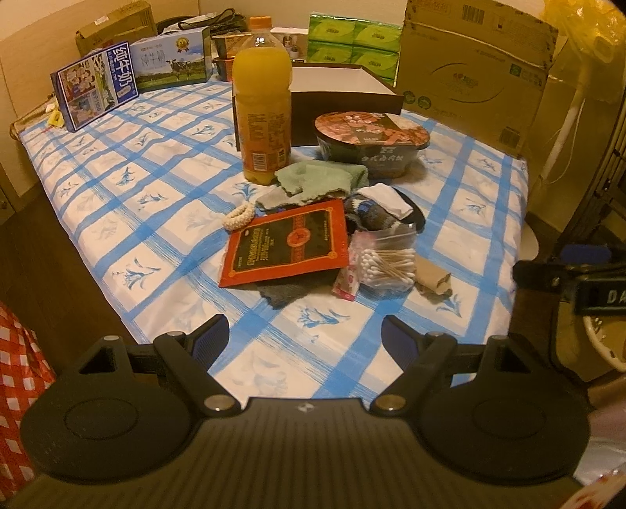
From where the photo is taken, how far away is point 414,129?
1.593 ft

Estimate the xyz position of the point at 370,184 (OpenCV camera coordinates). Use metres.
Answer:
(0.114, -0.111, 0.497)

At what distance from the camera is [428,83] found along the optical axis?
2.168 feet

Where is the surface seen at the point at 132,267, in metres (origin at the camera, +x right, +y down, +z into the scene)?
(-0.240, 0.026, 0.356)

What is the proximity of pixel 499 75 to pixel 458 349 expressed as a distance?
765 mm

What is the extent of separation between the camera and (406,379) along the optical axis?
0.070 metres

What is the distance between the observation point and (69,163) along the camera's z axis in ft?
1.767

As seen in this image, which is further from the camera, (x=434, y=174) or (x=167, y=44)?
(x=167, y=44)

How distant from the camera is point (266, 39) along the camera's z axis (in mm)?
331

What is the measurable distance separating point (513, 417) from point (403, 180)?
1.691ft

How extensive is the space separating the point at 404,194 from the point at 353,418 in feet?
1.576

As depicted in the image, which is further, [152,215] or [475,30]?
[475,30]

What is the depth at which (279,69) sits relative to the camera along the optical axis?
14.08 inches

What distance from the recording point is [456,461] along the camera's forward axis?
0.124 feet

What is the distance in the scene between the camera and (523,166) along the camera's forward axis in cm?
61.1

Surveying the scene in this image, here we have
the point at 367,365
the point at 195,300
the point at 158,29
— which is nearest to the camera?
the point at 367,365

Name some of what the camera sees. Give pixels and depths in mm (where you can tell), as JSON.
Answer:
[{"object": "clear zip bag", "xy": [385, 260]}, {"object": "tabletop", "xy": [137, 219], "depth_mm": 415}, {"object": "patterned grey-and-blue sock", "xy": [369, 215], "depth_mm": 360}, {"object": "sealed instant-noodle bowl", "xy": [372, 141], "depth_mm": 433}, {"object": "green cloth", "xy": [321, 177], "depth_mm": 397}, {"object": "tan sock", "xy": [432, 276], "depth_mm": 348}]

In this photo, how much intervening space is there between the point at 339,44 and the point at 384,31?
13.6cm
